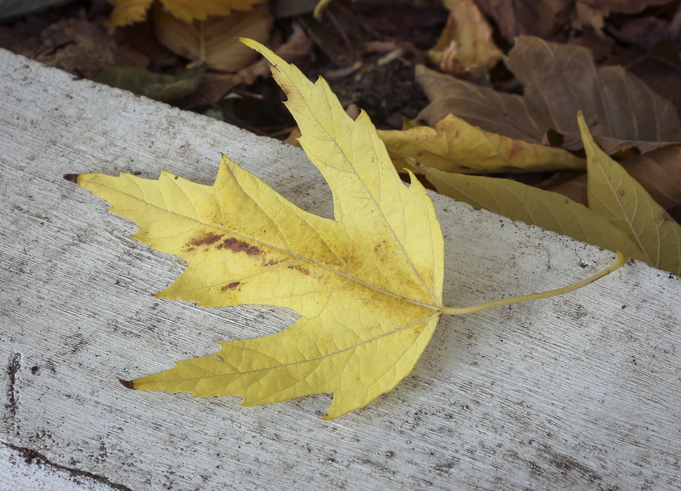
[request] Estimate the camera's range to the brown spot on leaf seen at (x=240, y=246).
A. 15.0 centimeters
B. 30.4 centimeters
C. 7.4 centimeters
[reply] A.
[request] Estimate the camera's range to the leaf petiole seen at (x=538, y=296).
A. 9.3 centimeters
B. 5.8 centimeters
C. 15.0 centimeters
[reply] C.
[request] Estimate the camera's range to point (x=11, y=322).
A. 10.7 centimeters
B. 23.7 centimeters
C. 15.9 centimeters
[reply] C.
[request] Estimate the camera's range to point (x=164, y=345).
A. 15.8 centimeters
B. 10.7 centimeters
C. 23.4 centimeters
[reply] A.
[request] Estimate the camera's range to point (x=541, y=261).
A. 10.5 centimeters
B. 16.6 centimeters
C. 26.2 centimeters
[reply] B.
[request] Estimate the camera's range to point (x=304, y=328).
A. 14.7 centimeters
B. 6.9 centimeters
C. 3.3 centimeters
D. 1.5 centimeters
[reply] A.
